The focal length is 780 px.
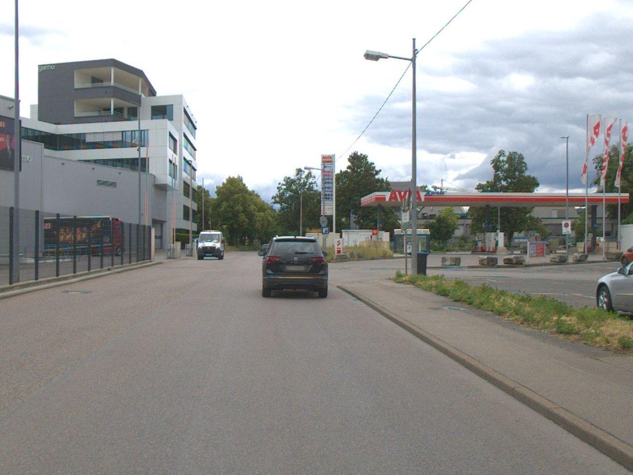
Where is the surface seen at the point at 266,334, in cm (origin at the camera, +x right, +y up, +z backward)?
(-83, -153, -1292)

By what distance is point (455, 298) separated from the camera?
62.5ft

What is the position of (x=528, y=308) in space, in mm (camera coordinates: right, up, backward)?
(4196, -1335, -15647)

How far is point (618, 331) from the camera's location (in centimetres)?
1158

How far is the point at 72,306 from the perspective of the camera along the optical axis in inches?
711

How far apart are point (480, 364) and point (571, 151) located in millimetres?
49332

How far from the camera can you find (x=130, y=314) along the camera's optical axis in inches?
632

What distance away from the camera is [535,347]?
36.3 feet

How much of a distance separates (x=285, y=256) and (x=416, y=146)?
890 cm

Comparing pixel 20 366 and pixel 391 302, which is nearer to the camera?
pixel 20 366

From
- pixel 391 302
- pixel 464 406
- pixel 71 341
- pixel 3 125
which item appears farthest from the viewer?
pixel 3 125

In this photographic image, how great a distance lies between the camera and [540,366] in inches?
370

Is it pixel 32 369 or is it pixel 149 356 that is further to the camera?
pixel 149 356

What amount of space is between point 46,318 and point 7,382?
6.90 metres

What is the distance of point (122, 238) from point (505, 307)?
26475 mm

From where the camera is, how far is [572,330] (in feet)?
40.2

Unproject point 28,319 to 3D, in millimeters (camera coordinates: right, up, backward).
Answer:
(-5535, -1501, -14814)

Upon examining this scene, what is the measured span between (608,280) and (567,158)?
4248 cm

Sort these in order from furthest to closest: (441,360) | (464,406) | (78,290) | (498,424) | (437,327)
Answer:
(78,290) > (437,327) > (441,360) > (464,406) > (498,424)

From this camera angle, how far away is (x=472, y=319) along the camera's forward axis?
14590 millimetres

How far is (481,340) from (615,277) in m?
5.15

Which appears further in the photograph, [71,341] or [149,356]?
[71,341]

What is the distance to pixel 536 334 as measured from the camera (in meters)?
12.4
